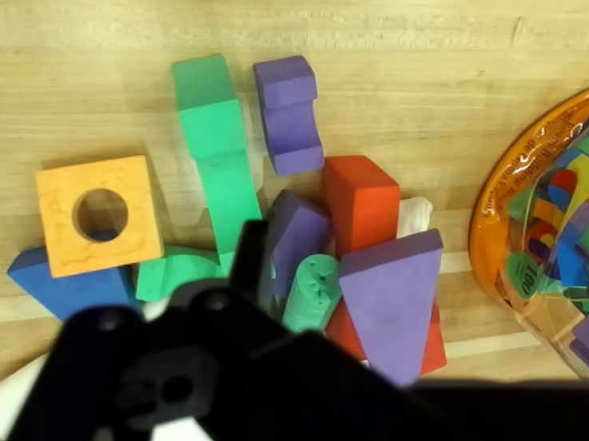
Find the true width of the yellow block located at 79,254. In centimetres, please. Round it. 7 cm
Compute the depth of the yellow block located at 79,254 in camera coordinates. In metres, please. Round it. 0.40 m
